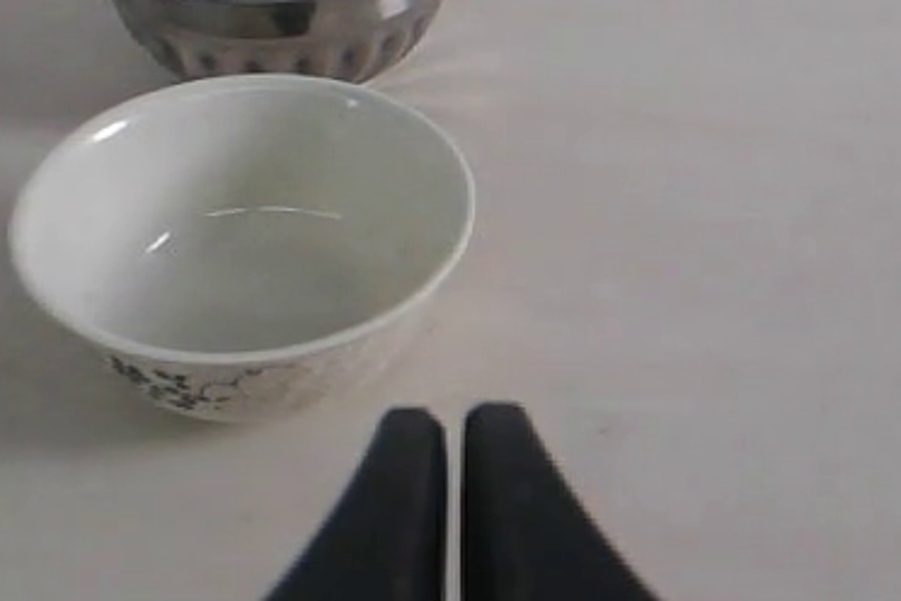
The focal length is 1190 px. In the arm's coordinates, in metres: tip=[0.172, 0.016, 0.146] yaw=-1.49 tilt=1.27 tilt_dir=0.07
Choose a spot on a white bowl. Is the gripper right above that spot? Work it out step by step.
White bowl: at (243, 241)
Spot straight below the gripper: below the picture
Error right in the picture: about -0.065 m
Error up in the picture: about 0.221 m
Picture right, in the arm's axes = (cos(yaw), sin(yaw)) = (cos(-1.49), sin(-1.49)) = (0.081, -0.997)
Picture up, in the arm's axes = (-sin(yaw), cos(yaw)) = (0.997, 0.081)
Move = error right * picture right + error up * picture up = -0.065 * (0.081, -0.997) + 0.221 * (0.997, 0.081) = (0.215, 0.083) m
Target = tip + move = (0.172, 0.016) + (0.215, 0.083) = (0.387, 0.099) m
Distance to move = sqrt(0.215^2 + 0.083^2) = 0.230 m
Lined up (within 0.02 m)? 0.230 >= 0.02, so no
